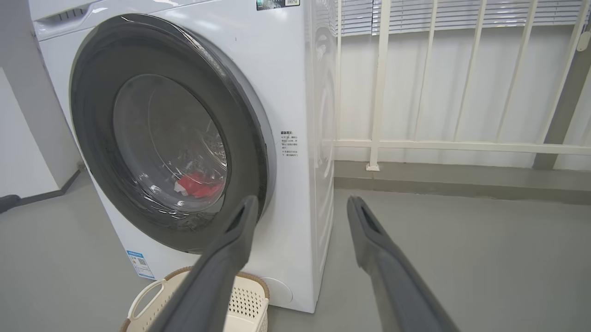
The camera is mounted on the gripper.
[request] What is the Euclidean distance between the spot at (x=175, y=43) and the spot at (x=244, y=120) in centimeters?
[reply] ~15.2 centimetres
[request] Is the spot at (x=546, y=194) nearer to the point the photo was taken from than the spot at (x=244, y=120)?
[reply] No
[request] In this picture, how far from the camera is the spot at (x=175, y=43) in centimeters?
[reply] I'd estimate 33.6 centimetres.
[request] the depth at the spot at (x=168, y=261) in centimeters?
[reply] About 66.1 centimetres.
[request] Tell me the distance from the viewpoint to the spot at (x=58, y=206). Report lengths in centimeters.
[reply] 132.0 centimetres or so.
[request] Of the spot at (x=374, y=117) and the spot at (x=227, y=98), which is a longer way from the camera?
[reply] That's the spot at (x=374, y=117).
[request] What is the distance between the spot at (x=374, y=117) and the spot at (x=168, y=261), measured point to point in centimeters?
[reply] Best guess: 118.6 centimetres.
